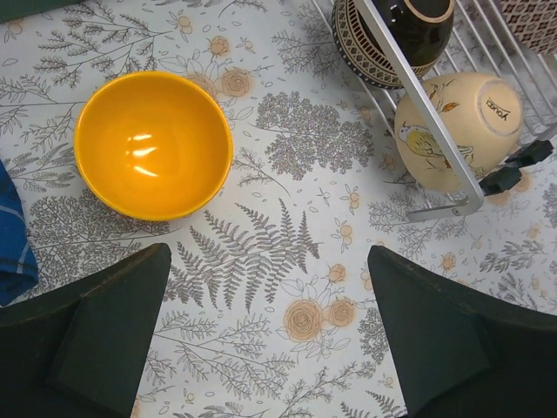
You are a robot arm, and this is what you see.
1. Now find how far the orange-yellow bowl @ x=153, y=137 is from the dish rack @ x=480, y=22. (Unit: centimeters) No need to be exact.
43
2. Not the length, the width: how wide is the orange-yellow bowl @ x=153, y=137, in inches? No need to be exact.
4
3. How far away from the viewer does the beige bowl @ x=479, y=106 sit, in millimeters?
270
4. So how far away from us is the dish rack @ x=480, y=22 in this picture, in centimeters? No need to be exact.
42
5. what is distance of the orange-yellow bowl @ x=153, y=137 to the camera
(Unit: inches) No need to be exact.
11
